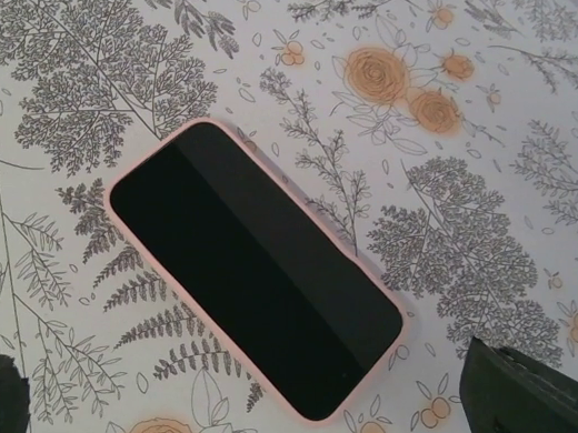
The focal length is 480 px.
How far from the camera would you say the phone at pixel (256, 265) is? [centimetres] Round it. Spell it out.
Twenty-three centimetres.
what's the real distance the phone at pixel (256, 265) to pixel (519, 203)
[centimetres] Round it. Spell it out.
Sixteen centimetres.
Which object has the greater depth, pixel (230, 33) or pixel (105, 371)?
Pixel (230, 33).
Camera distance of pixel (192, 150)? [centimetres] Round it. Spell it out.
Twenty-four centimetres.
I want to know how far pixel (316, 54) is from the camera. [centimetres] Round it. Spell it out.
Twenty-eight centimetres.
How far off is pixel (259, 163) from whoever took this picture? [centimetres] Round it. Spell it out.
Twenty-four centimetres.
If I'm looking through this camera, how far away is pixel (252, 253)? [centimetres] Round it. Spell it out.
Twenty-three centimetres.
dist pixel (230, 33) to pixel (192, 150)? [centimetres] Round it. Spell it out.
Eight centimetres.
